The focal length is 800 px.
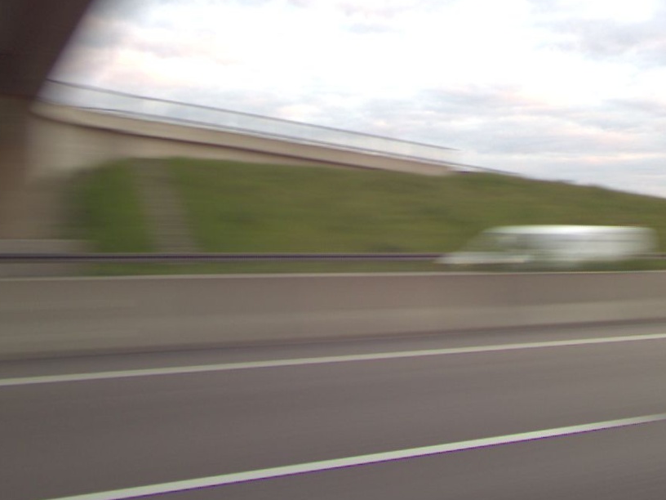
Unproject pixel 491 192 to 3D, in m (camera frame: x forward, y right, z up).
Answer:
(43.47, 8.76, 3.06)

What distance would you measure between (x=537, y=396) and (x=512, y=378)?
0.84 meters

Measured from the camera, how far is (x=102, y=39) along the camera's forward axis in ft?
71.2

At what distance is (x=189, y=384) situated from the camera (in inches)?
306

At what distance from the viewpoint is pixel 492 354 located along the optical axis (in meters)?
9.62

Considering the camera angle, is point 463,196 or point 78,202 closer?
point 78,202

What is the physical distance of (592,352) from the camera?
9.68 meters

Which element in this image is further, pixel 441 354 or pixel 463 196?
pixel 463 196

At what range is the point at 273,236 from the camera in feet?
113

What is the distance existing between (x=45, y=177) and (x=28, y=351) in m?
23.5

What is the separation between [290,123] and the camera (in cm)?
4126

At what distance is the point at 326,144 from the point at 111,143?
10720 millimetres

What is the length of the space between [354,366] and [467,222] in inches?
1243

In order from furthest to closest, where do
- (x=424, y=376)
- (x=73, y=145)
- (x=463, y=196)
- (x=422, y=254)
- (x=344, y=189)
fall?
(x=463, y=196), (x=344, y=189), (x=73, y=145), (x=422, y=254), (x=424, y=376)

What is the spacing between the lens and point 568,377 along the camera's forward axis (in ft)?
26.5

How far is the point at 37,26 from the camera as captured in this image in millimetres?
16337

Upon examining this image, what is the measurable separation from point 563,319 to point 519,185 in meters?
34.5

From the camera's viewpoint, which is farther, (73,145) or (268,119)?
(268,119)

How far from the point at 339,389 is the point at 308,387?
0.97 feet

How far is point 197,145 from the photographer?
3932 cm

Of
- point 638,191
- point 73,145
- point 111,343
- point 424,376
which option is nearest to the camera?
point 424,376

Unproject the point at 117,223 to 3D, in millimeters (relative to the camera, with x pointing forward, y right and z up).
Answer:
(32217, -8221, 1019)

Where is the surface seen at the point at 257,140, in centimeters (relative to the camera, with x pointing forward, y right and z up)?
(4043, -365, 522)
